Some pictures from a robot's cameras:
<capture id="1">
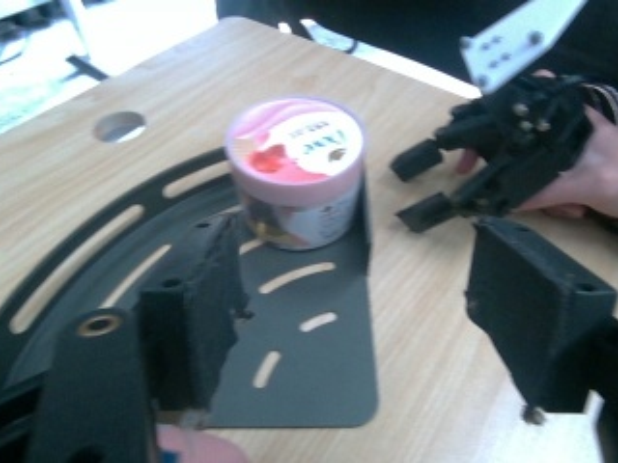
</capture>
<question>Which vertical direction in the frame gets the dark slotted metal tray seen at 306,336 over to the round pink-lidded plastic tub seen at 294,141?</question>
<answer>up</answer>
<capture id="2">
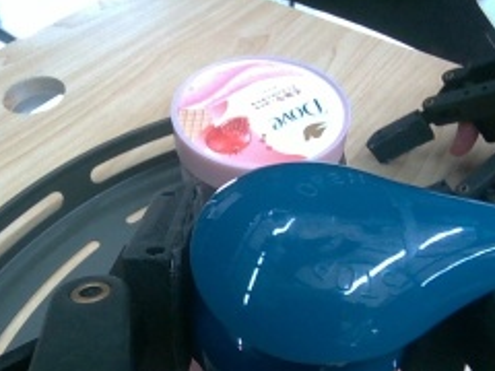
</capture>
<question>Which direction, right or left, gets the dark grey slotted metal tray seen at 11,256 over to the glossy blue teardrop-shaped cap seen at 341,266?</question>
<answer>right</answer>
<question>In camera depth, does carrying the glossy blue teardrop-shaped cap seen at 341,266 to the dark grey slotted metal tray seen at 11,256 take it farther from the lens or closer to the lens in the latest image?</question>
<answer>farther</answer>
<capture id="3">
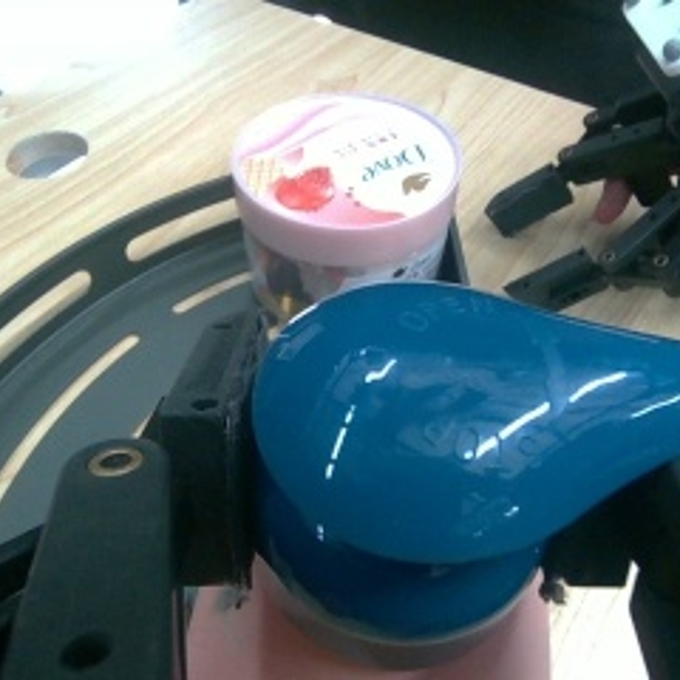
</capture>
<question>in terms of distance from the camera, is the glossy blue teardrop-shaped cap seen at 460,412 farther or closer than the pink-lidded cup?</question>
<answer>closer</answer>
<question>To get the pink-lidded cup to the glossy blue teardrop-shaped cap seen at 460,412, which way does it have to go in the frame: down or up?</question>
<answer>down</answer>
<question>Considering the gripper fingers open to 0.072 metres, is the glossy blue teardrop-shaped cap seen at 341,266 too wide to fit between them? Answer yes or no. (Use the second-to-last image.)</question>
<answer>no</answer>
